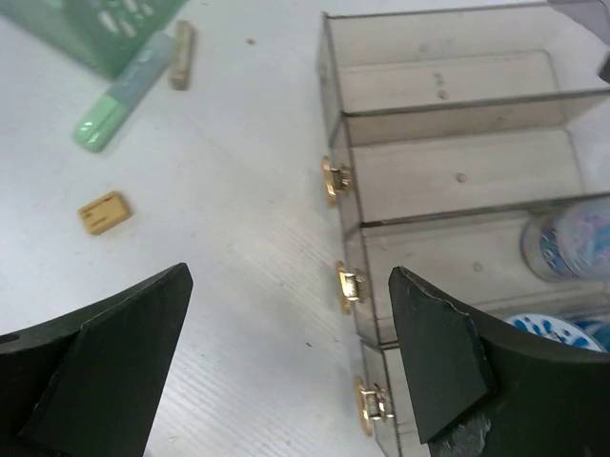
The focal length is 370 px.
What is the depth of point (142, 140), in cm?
31.1
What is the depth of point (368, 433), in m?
0.277
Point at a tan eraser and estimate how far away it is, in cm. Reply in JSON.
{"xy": [104, 211], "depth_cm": 28.8}
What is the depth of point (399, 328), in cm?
13.8
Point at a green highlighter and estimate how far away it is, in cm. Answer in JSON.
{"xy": [124, 95], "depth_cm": 30.2}
